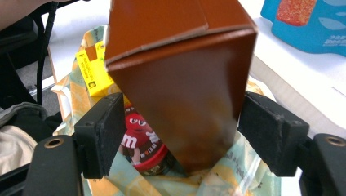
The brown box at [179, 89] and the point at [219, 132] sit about 53 mm from each other.
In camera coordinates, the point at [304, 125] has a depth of 67 mm.
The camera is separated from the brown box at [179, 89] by 62 mm.
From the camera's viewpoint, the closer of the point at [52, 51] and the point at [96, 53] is the point at [96, 53].
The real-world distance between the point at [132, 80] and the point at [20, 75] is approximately 1615 mm.
